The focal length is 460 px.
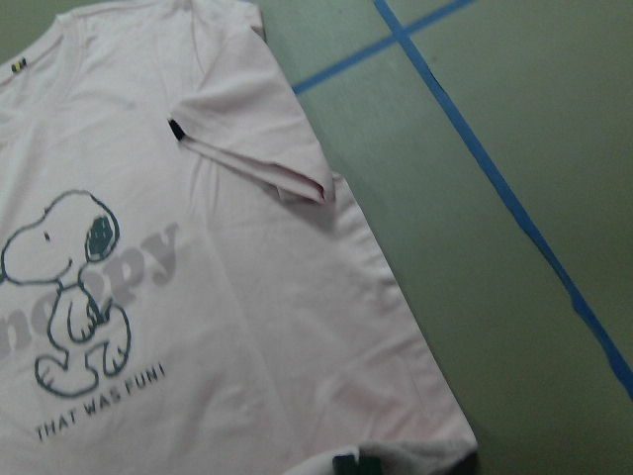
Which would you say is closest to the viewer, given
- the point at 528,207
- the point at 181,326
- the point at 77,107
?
the point at 528,207

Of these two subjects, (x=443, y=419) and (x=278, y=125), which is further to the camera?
(x=278, y=125)

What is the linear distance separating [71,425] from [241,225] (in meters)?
0.201

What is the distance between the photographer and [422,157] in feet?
1.182

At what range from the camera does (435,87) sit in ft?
1.233

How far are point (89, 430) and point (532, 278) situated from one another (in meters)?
0.346

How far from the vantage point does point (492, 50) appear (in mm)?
375

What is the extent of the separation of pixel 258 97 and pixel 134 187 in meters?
0.135

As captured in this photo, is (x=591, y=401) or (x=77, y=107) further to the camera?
(x=77, y=107)

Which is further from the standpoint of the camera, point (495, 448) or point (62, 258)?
point (62, 258)

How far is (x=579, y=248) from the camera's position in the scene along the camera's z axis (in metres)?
0.320

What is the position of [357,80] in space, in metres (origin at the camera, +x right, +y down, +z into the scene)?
(0.034, -0.133, 0.392)

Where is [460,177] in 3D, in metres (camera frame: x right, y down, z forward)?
(0.109, -0.045, 0.350)

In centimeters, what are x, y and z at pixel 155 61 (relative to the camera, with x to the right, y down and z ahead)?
(-15.4, -16.5, 43.4)

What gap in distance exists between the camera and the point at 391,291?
33.4 centimetres

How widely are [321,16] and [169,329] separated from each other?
0.305 m

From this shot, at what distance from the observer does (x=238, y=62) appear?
1.337 feet

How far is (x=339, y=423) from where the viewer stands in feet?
1.036

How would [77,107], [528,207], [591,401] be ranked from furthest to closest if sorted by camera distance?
[77,107] → [528,207] → [591,401]

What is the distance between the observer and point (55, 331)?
1.234 feet

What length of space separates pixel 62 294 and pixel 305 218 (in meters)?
0.215

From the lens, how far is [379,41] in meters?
0.399

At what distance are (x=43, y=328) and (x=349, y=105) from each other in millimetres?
316
